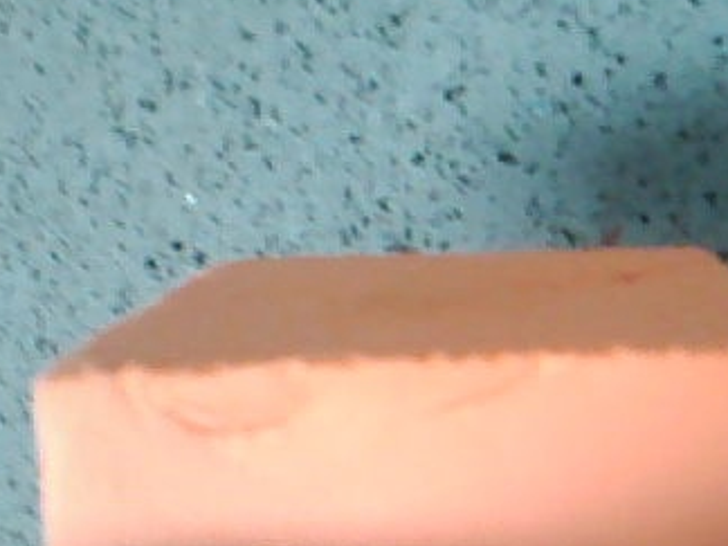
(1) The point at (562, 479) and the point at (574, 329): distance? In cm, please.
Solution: 1.3 cm
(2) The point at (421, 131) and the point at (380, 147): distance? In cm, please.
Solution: 0.8 cm
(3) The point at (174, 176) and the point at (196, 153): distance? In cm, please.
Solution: 0.6 cm
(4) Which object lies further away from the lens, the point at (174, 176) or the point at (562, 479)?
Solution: the point at (174, 176)
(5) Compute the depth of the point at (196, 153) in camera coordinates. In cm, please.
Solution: 20.8 cm
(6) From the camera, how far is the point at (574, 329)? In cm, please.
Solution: 8.3 cm
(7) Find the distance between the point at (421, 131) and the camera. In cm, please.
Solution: 19.0 cm
